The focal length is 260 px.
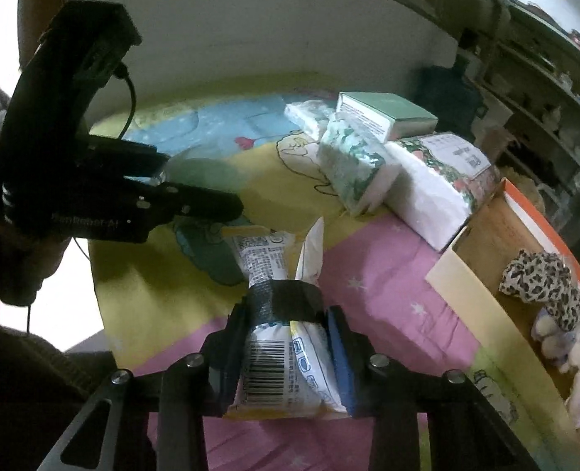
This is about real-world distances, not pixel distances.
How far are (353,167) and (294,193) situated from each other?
0.051 meters

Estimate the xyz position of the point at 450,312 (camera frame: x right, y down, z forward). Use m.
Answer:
(0.110, 0.051, 0.144)

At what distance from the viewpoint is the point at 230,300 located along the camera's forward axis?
0.450ft

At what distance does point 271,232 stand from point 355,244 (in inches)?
2.58

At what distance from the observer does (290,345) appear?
0.094 meters

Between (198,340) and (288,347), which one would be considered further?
(198,340)

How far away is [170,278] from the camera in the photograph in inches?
5.50

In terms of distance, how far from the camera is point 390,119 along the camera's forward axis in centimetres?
17.8

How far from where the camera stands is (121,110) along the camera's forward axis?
29.8 centimetres

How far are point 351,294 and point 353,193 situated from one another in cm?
7.3

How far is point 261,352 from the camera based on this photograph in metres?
0.091

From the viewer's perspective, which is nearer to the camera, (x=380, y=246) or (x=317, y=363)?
(x=317, y=363)

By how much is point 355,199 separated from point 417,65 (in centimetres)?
90.6

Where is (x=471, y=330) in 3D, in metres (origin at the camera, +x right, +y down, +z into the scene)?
(0.124, 0.063, 0.134)

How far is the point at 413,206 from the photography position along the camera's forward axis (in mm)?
180

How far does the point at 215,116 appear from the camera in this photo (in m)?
0.281

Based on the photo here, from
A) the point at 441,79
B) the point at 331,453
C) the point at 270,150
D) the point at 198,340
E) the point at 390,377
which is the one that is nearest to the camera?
the point at 390,377

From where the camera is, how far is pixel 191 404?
0.054m

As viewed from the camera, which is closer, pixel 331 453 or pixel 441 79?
pixel 331 453

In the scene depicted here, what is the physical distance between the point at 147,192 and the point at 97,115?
33.1 centimetres

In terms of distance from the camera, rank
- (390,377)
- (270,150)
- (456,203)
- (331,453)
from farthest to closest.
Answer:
(270,150) > (456,203) > (331,453) > (390,377)

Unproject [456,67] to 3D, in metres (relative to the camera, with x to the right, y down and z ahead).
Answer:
(0.603, -0.621, 0.630)

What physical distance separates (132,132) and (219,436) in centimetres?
31.7
